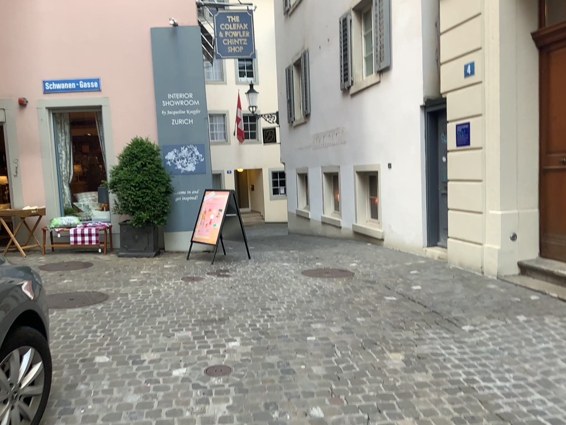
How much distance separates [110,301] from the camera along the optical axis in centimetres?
448

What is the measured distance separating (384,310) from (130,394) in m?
2.41

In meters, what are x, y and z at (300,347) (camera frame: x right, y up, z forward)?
(0.16, -0.98, 3.41)

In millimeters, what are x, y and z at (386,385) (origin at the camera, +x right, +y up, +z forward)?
(663, -1051, 2869)

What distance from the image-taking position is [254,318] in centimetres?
403

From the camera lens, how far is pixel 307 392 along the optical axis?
2.78 metres

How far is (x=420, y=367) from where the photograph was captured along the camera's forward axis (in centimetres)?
311

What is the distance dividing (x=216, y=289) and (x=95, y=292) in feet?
4.00

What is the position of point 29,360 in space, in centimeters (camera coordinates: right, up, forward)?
(-122, -72, 230)

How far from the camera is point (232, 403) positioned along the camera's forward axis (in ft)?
8.66

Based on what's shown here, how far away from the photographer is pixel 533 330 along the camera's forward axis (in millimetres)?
3764

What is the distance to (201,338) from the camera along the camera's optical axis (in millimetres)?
3570

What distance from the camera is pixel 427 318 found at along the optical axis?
405 cm

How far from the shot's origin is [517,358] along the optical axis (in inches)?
129
